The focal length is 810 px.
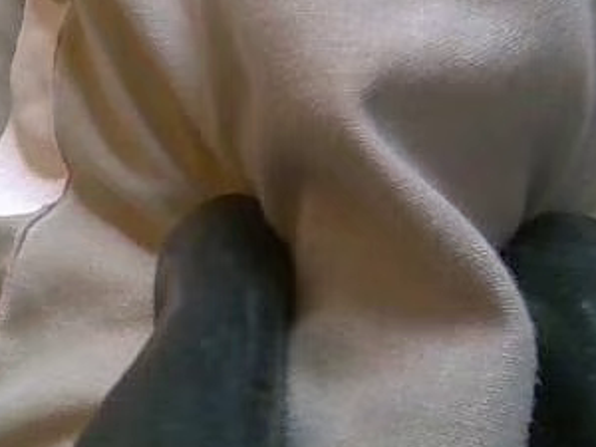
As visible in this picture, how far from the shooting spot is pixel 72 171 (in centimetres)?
12.2

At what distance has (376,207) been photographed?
0.068m

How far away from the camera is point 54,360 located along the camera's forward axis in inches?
4.25

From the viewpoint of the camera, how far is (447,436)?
0.062 metres

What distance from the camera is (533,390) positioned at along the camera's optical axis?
65mm

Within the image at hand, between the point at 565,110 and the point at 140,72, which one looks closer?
the point at 565,110

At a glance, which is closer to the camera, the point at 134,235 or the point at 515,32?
the point at 515,32

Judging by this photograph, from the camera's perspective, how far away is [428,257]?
65 mm

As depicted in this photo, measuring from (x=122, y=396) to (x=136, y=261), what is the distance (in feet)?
0.159

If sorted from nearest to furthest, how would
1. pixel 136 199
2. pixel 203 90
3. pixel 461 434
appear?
pixel 461 434 < pixel 203 90 < pixel 136 199

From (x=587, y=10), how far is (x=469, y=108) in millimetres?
17

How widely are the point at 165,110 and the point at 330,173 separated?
0.110 feet

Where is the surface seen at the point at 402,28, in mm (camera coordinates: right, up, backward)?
(9, 16, -66)

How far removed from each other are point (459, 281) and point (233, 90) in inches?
1.19

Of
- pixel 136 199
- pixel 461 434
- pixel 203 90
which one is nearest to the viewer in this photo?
pixel 461 434

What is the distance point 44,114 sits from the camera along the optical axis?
0.439ft

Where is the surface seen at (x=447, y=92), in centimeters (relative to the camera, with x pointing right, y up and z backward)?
(1.3, 1.1, -6.7)

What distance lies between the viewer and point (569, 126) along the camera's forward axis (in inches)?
3.06

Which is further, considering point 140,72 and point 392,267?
point 140,72

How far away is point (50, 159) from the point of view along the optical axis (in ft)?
0.434

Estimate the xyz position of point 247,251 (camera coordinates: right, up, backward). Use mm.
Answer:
(-5, -3, -78)

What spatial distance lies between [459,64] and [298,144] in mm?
16

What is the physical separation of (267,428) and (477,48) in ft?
0.117
